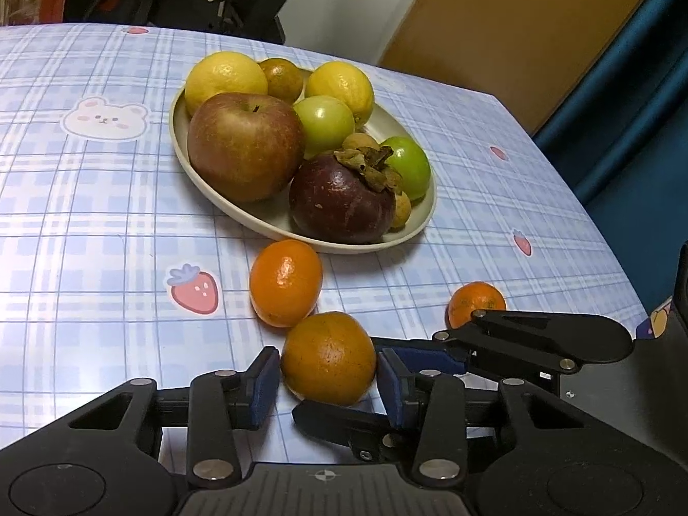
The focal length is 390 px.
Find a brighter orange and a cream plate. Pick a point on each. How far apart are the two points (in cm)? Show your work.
Brighter orange: pixel (286, 282), depth: about 16.9 cm
Cream plate: pixel (241, 213), depth: about 18.5 cm
Offset across the image: about 4.1 cm
Depth offset = 18.5 - 16.9 = 1.6 cm
Total distance = sqrt(offset across the image^2 + depth offset^2) = sqrt(4.1^2 + 1.6^2) = 4.4 cm
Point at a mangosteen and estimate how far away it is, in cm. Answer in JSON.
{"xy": [341, 201], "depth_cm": 18.8}
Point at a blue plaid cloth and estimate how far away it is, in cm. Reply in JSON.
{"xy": [51, 227], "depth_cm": 16.6}
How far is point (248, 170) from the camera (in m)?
0.182
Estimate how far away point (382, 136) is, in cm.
31.0
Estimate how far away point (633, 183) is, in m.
0.452
